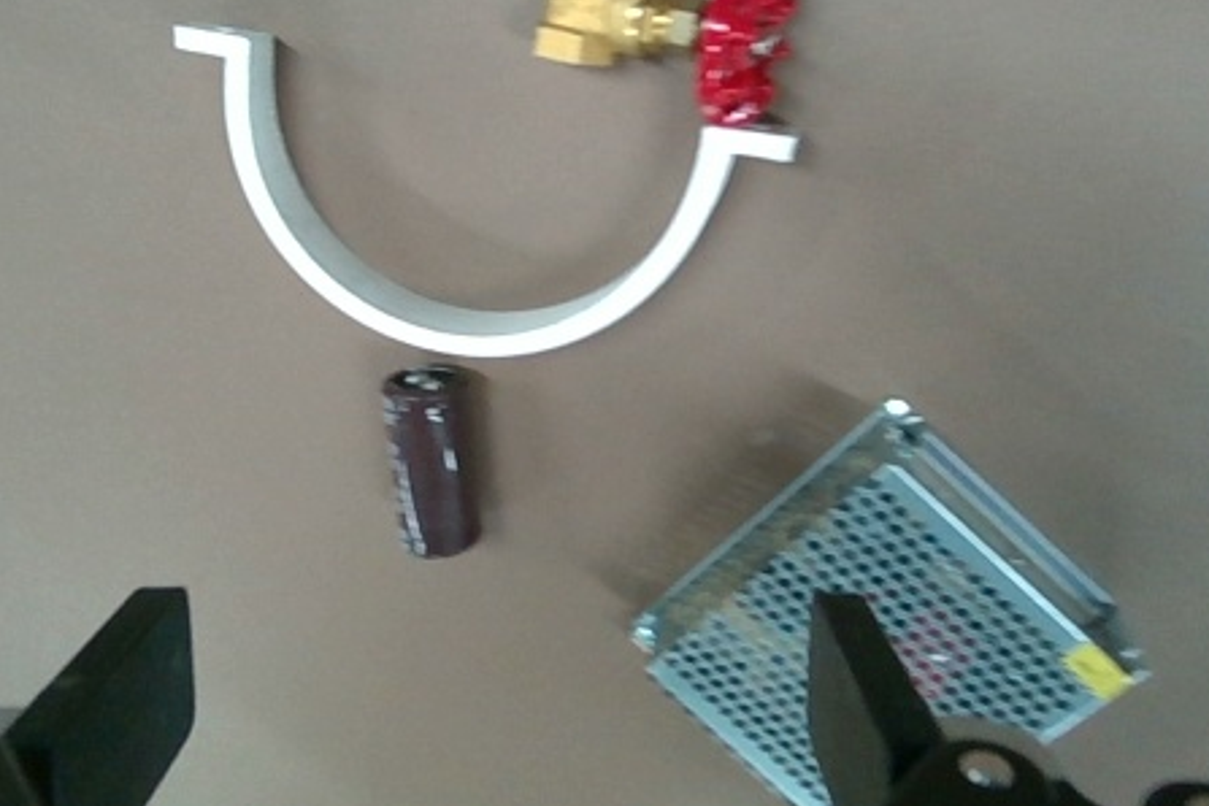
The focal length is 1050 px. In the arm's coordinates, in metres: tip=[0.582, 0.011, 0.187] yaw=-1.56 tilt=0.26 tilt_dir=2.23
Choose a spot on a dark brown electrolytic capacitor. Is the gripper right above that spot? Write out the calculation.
Dark brown electrolytic capacitor: pixel (428, 401)
Spot straight below the gripper: (653, 301)
Offset right in the picture ~ -0.073 m
Offset up in the picture ~ -0.032 m
Picture right, in the arm's axes = (cos(yaw), sin(yaw)) = (cos(-1.56), sin(-1.56)) = (0.011, -1.000)
Picture up, in the arm's axes = (-sin(yaw), cos(yaw)) = (1.000, 0.011)
Move = offset right * picture right + offset up * picture up = -0.073 * (0.011, -1.000) + (-0.032) * (1.000, 0.011) = (-0.033, 0.073) m
Target = tip + move = (0.582, 0.011) + (-0.033, 0.073) = (0.549, 0.084) m
Length of the move = sqrt((-0.033)**2 + 0.073**2) = 0.080 m
Lined up (within 0.02 m)? 0.080 >= 0.02, so no
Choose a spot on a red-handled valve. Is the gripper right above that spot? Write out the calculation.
Red-handled valve: pixel (753, 4)
Spot straight below the gripper: (653, 301)
Offset right in the picture ~ 0.032 m
Offset up in the picture ~ 0.097 m
Picture right, in the arm's axes = (cos(yaw), sin(yaw)) = (cos(-1.56), sin(-1.56)) = (0.011, -1.000)
Picture up, in the arm's axes = (-sin(yaw), cos(yaw)) = (1.000, 0.011)
Move = offset right * picture right + offset up * picture up = 0.032 * (0.011, -1.000) + 0.097 * (1.000, 0.011) = (0.097, -0.031) m
Target = tip + move = (0.582, 0.011) + (0.097, -0.031) = (0.679, -0.020) m
Length of the move = sqrt(0.097**2 + (-0.031)**2) = 0.102 m
Lined up (within 0.02 m)? 0.102 >= 0.02, so no
